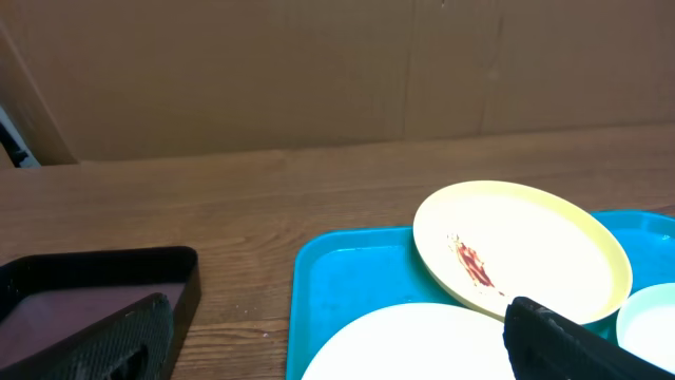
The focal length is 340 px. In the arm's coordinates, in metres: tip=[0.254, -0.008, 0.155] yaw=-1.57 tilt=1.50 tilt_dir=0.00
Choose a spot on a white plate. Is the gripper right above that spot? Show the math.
White plate: at (401, 343)
Where the gripper would land: below the picture
Error right in the picture ≈ 0.044 m
Error up in the picture ≈ 0.103 m
Picture right, in the arm's axes = (cos(yaw), sin(yaw)) = (cos(-1.57), sin(-1.57)) = (0.001, -1.000)
Picture up, in the arm's axes = (-sin(yaw), cos(yaw)) = (1.000, 0.001)
Move = error right * picture right + error up * picture up = 0.044 * (0.001, -1.000) + 0.103 * (1.000, 0.001) = (0.103, -0.044) m
New position = tip + move = (0.254, -0.008) + (0.103, -0.044) = (0.357, -0.052) m
Distance to move = sqrt(0.103^2 + (-0.044)^2) = 0.112 m
Lined up (within 0.02 m)? 0.112 >= 0.02, so no
